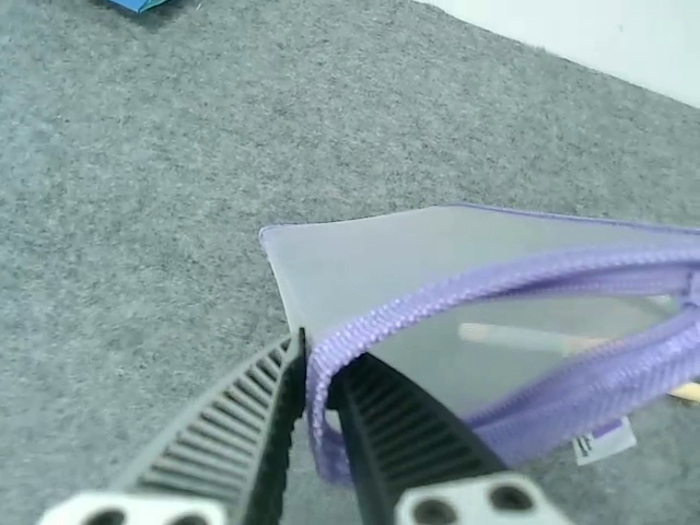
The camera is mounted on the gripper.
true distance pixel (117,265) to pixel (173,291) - 4 centimeters
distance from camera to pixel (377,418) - 10 centimeters
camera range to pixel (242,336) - 28 centimeters
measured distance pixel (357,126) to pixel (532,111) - 15 centimeters
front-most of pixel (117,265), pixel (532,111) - pixel (117,265)
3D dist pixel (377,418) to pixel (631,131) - 42 centimeters
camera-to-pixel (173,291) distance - 28 centimeters
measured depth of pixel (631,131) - 42 centimeters
